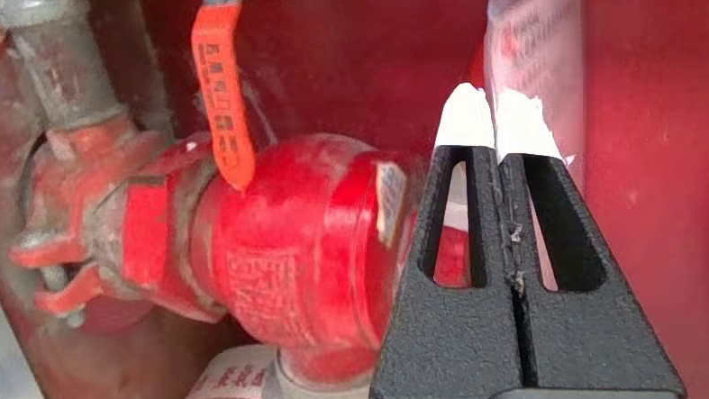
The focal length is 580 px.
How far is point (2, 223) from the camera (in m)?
0.29
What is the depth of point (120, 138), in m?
0.30
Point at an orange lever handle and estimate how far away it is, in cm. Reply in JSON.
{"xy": [212, 36], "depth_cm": 21.2}
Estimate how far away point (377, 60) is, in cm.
32.8
